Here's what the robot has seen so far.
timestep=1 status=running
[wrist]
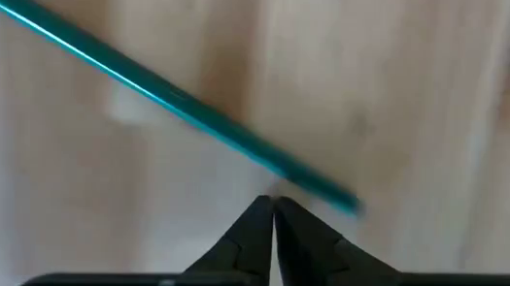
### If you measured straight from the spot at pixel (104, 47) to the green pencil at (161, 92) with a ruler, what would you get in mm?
20 mm

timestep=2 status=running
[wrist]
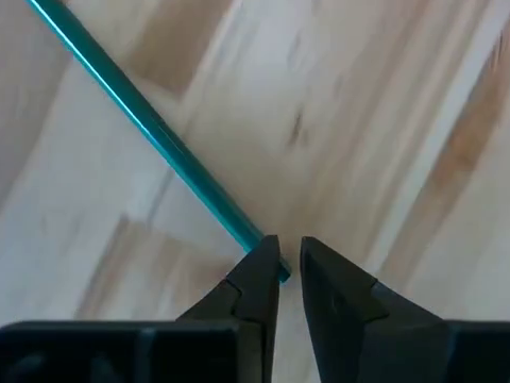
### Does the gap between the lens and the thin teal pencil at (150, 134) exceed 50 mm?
yes

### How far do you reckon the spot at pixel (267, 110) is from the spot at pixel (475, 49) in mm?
76 mm

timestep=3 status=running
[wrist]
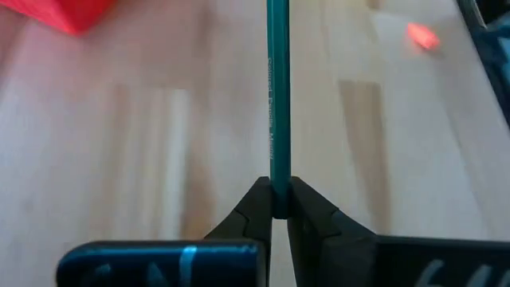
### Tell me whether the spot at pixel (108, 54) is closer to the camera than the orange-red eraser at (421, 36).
yes

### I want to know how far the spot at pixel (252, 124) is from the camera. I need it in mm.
145 mm

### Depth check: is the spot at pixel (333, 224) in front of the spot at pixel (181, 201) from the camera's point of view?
yes

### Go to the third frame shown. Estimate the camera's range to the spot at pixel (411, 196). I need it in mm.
150 mm

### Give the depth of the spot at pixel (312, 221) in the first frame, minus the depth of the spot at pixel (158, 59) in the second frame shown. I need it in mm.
-20 mm

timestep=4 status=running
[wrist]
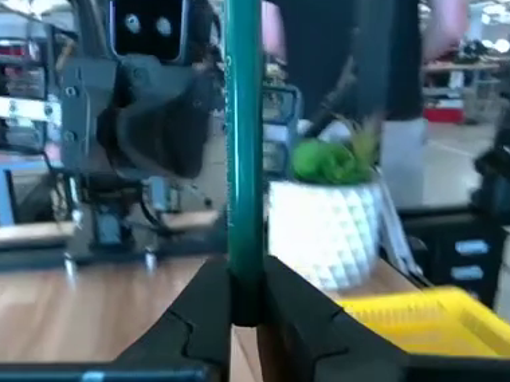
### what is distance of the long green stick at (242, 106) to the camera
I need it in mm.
94 mm

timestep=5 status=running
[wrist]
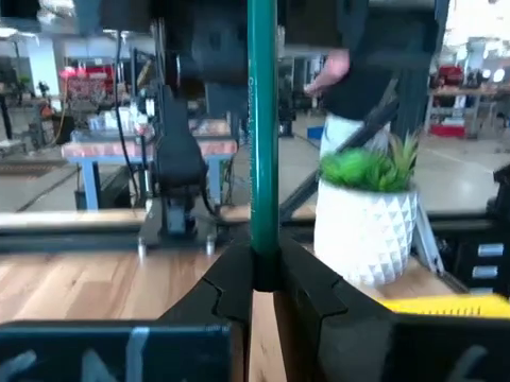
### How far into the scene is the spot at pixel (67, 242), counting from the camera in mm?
532 mm

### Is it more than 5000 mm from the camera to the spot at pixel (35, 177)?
no

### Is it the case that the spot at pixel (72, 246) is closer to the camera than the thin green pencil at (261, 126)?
no

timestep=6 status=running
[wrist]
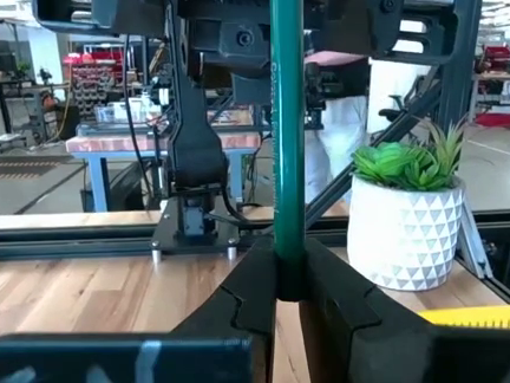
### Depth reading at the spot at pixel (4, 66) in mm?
4401 mm

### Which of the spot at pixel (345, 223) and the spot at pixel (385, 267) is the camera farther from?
the spot at pixel (345, 223)

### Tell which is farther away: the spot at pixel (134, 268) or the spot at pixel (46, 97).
the spot at pixel (46, 97)

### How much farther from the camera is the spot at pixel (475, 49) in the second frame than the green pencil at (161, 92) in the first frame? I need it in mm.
22 mm

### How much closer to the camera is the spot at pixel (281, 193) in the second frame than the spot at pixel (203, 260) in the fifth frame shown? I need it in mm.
405 mm

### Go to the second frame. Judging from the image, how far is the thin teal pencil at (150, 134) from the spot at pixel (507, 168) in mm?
125 mm

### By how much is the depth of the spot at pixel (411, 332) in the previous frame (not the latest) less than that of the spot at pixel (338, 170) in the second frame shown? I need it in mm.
77 mm

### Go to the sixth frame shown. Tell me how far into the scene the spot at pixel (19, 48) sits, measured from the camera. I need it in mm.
4506 mm

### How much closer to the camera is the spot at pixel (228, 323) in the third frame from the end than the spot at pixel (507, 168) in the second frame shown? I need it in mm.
52 mm

